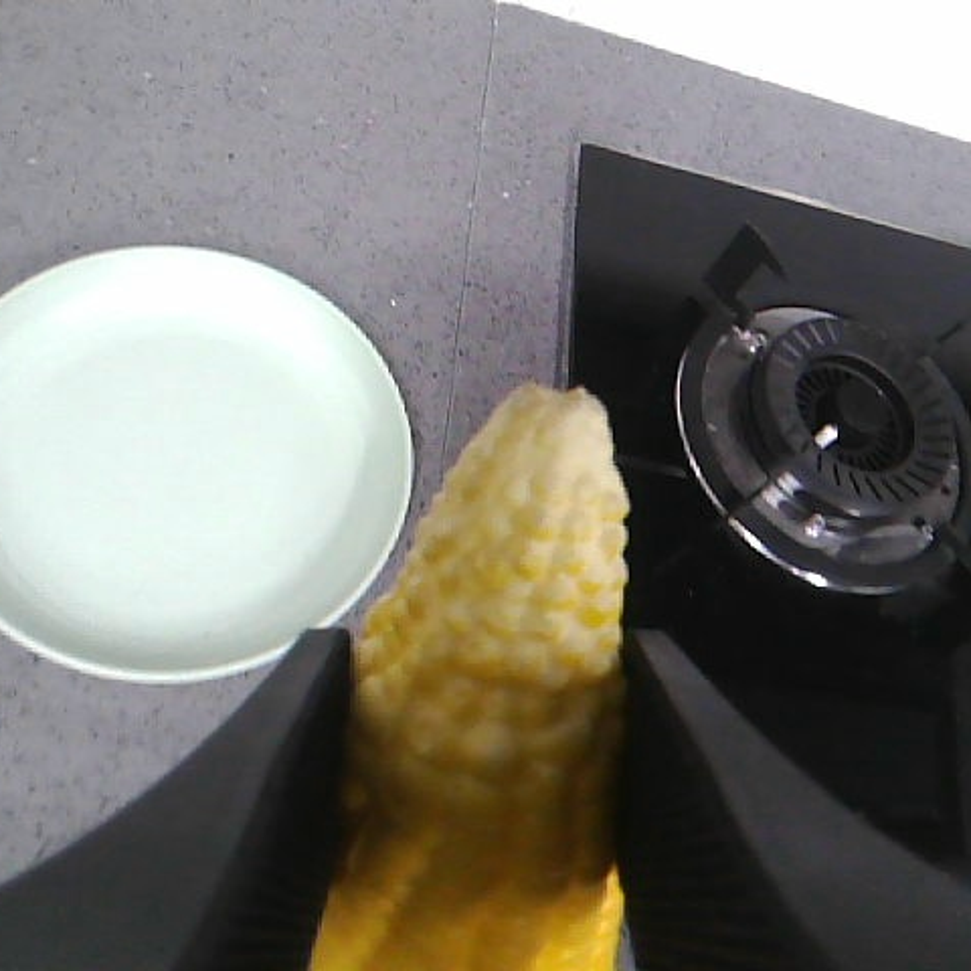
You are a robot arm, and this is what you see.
- If the burner and the cob were towed in a line straight toward the camera, would the cob be in front?
- yes
- If the cob were moved to exactly where the burner is, would it look bigger in the photo?
- no
- If this photo were rotated 90 degrees clockwise, would the burner end up nearer the bottom or top?
- bottom
- Sweeping upward from the bottom border of the picture, would the burner be reached after the cob?
- yes
- If a push sent the cob sliding toward the burner, which direction would it head from the camera's viewpoint, right or left?
- right
